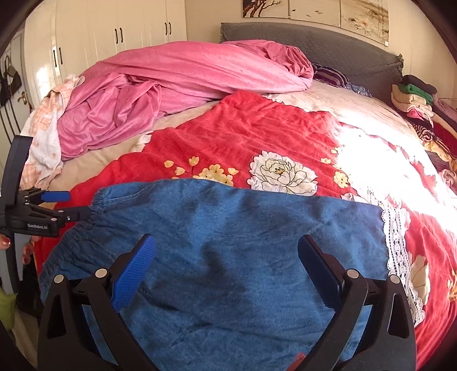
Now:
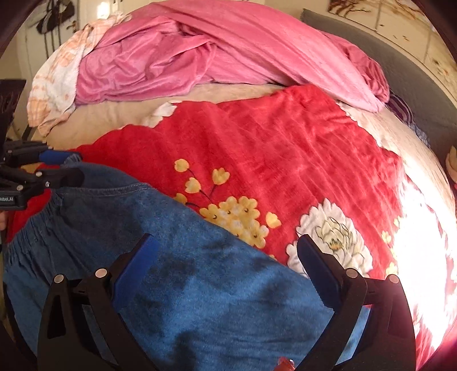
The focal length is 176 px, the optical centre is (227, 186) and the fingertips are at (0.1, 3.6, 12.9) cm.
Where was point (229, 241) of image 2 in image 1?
[213, 183]
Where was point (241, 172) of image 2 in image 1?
[205, 154]
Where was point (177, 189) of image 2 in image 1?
[171, 175]
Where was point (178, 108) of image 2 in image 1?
[153, 136]
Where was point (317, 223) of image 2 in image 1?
[261, 163]
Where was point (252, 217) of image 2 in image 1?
[220, 173]
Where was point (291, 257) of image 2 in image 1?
[251, 185]
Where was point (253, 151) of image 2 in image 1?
[209, 143]
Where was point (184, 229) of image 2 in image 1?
[187, 186]
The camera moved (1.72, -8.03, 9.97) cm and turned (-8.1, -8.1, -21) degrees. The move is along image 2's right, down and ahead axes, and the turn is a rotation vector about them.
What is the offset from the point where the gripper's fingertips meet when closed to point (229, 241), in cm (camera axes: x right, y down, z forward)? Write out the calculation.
Match in image 1: (213, 183)
Lens distortion: small
With the camera's turn undone = (213, 183) rotated by (8.1, 8.1, 21) degrees = (244, 158)
Disparity in y = 158 - 241 = -83 px
Pixels from centre = 158 - 186 = -28 px
Depth = (focal length * move down - pixels from centre * move ahead) / disparity = (176 * (-8.03) - (-28) * 9.97) / (-83) = (-1413.28 - (-279.16)) / (-83) = -1134.12 / (-83) = 13.7 cm
Right of the camera: about 0.2 cm
Down from the camera: about 4.4 cm
Offset = (right, down, depth) - fingertips = (0.2, 4.4, 13.7) - (0.1, 3.6, 12.9) = (0.1, 0.8, 0.8) cm
Between the fingers? yes
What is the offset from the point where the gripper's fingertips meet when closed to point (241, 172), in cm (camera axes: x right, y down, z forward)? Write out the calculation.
Match in image 1: (205, 154)
Lens distortion: small
With the camera's turn undone = (205, 154) rotated by (8.1, 8.1, 21) degrees = (247, 127)
Disparity in y = 127 - 172 = -45 px
Pixels from centre = 127 - 186 = -59 px
Depth = (focal length * move down - pixels from centre * move ahead) / disparity = (176 * (-8.03) - (-59) * 9.97) / (-45) = (-1413.28 - (-588.23)) / (-45) = -825.05 / (-45) = 18.3 cm
Right of the camera = (x - centre x) * depth / focal length = (241 - 227) * 18.3 / 176 = 1.5 cm
Down from the camera = (y - centre y) * depth / focal length = (172 - 186) * 18.3 / 176 = -1.5 cm
Offset = (right, down, depth) - fingertips = (1.5, -1.5, 18.3) - (0.1, 3.6, 12.9) = (1.4, -5.1, 5.4) cm
Between the fingers? no
